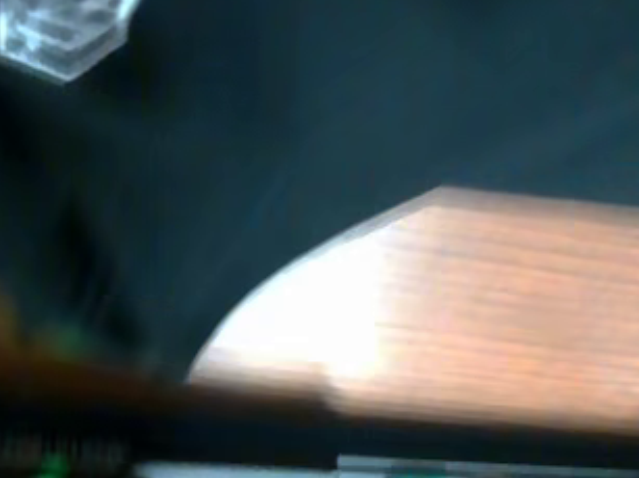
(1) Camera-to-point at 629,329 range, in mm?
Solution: 240 mm
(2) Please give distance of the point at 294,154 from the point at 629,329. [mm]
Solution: 147 mm
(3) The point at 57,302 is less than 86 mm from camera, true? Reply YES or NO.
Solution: NO
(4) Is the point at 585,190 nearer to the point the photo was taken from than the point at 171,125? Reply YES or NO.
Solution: NO
